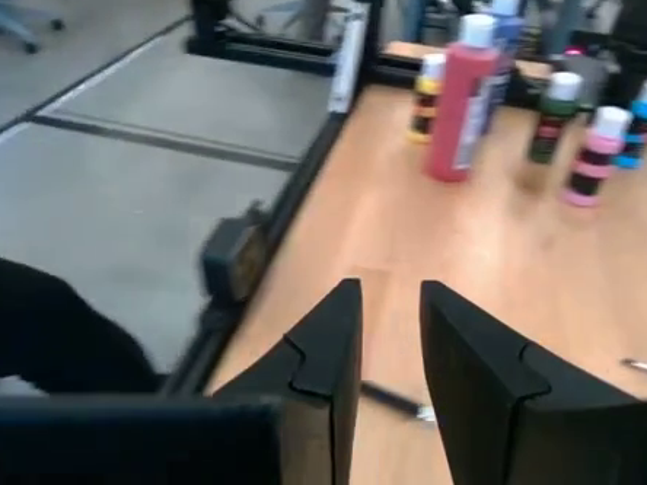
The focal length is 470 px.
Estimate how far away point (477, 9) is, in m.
0.601
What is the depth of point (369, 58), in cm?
66.5
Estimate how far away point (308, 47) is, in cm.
72.8
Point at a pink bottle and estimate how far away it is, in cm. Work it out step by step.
Location: (461, 101)
Endpoints: (444, 179), (481, 15)
Apparent span = √((481 - 444)² + (179 - 15)²) = 168 px
Actual span ≈ 16.4 cm
Distance from the camera = focal length · actual span / apparent span = 470 · 16.4 / 168 = 45.9 cm
